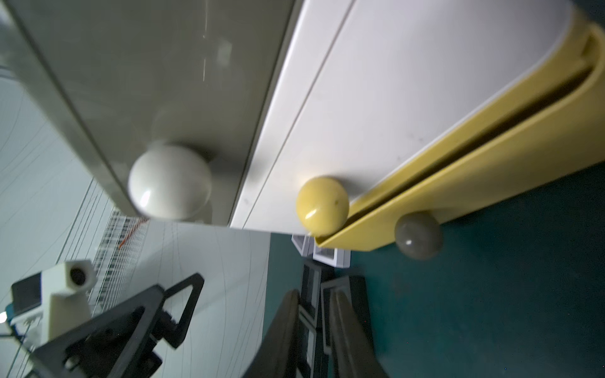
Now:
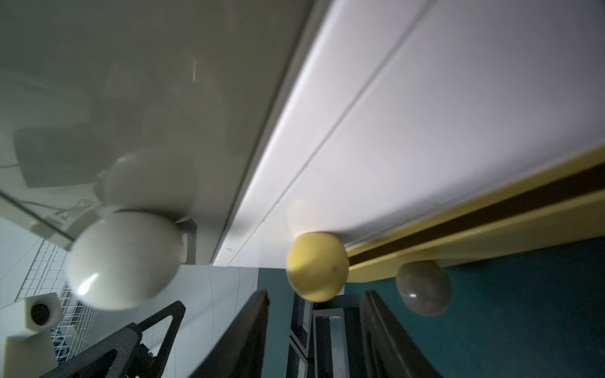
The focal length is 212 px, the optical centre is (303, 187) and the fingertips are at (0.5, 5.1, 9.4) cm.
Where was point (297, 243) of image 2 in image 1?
[304, 187]
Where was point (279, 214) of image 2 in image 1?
[289, 153]
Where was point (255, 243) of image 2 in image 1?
[268, 195]
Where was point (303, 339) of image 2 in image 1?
[312, 312]
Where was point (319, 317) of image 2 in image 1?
[326, 289]
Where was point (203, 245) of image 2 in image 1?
[223, 196]
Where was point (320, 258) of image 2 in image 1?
[324, 195]
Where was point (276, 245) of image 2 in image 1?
[285, 198]
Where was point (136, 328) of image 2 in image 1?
[161, 290]
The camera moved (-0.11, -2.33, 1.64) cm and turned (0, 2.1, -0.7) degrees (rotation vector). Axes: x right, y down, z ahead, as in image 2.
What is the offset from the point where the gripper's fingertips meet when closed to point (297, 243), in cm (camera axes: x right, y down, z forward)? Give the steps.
In image 1: (304, 187)
Lens distortion: small
Corrected for the turn = (304, 187) rotated by (0, -2.1, 0.7) degrees = (296, 187)
Disparity in y = 187 − 243 = -56 px
Pixels from centre = 187 − 187 = 0 px
Depth = (focal length × move down − pixels from centre × move ahead) ÷ disparity = (212 × (-2.33) − 0 × 1.64) ÷ (-56) = (-493.96 − 0) ÷ (-56) = -493.96 ÷ (-56) = 8.8 cm
Right of the camera = (x − centre x) × depth ÷ focal length = (297 − 303) × 8.8 ÷ 212 = -0.2 cm
Down from the camera = (y − centre y) × depth ÷ focal length = (243 − 187) × 8.8 ÷ 212 = 2.3 cm
From the fingertips = (right, down, depth) − fingertips = (-0.2, 2.3, 8.8) − (0.5, 5.1, 9.4) = (-0.7, -2.8, -0.6) cm
If I closed now, would that point be between the fingertips? no
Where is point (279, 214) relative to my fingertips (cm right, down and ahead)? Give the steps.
In image 1: (289, 153)
Lens distortion: small, but non-square pixels can throw off triangulation
Depth by eye ≈ 7.8 cm
Right of the camera = (x − centre x) × depth ÷ focal length = (279 − 303) × 7.8 ÷ 212 = -0.9 cm
Down from the camera = (y − centre y) × depth ÷ focal length = (214 − 187) × 7.8 ÷ 212 = 1.0 cm
From the fingertips = (right, down, depth) − fingertips = (-0.9, 1.0, 7.8) − (0.5, 5.1, 9.4) = (-1.4, -4.1, -1.6) cm
If I closed now, would that point be between the fingertips? no
